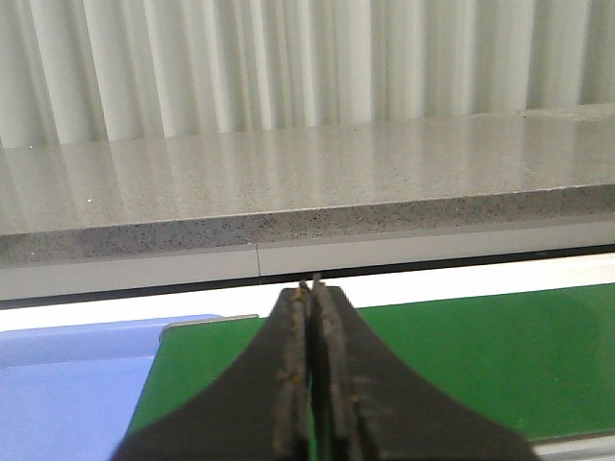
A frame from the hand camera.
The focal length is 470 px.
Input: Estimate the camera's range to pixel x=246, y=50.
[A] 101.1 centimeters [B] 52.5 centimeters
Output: [A]
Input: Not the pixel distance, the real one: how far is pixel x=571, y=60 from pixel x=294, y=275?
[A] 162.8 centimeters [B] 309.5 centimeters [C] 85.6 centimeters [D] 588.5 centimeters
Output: [C]
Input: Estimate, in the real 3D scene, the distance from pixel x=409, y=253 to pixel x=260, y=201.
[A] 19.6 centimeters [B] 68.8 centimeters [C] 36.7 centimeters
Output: [A]
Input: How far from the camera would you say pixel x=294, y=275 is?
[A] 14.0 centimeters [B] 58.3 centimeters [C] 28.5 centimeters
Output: [B]
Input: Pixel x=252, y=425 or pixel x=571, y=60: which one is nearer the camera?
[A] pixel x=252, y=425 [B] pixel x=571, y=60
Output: [A]
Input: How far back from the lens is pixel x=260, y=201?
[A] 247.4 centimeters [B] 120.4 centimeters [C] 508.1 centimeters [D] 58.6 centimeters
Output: [D]
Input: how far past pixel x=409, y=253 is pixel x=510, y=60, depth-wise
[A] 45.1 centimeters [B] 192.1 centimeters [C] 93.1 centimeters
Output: [A]
